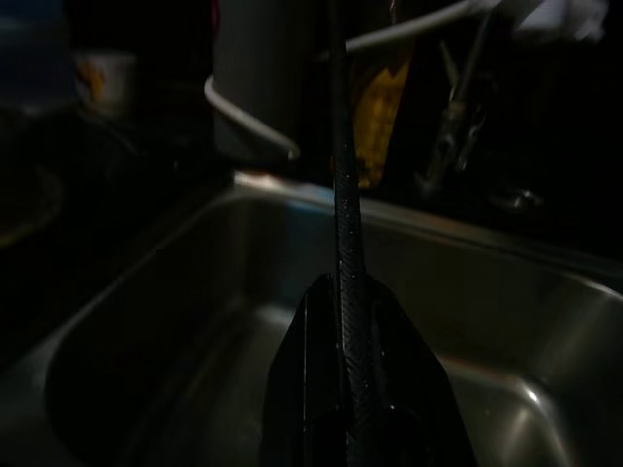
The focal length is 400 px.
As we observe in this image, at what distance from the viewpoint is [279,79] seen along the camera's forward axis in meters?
0.44

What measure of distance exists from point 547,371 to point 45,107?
2.290ft

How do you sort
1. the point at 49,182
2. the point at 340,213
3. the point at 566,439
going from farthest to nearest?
the point at 566,439, the point at 49,182, the point at 340,213

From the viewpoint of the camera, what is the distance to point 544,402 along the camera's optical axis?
0.46 m

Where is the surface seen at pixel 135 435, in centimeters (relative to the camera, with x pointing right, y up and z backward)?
(-16.7, -20.6, -36.8)

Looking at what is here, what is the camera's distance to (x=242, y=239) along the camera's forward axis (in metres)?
0.48

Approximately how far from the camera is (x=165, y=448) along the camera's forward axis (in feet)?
1.23

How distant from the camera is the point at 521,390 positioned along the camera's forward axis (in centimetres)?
47.5

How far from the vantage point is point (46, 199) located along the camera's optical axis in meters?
0.32

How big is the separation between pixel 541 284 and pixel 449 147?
0.613 feet

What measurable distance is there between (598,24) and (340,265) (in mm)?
294

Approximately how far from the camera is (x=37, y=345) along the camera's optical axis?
23.8 centimetres

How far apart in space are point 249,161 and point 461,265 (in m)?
0.28

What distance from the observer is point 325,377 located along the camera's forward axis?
2.63 inches

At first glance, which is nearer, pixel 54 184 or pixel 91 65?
pixel 54 184

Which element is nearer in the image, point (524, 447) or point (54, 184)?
point (54, 184)

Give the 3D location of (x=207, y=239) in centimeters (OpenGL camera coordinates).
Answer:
(-11.7, -2.3, -44.3)
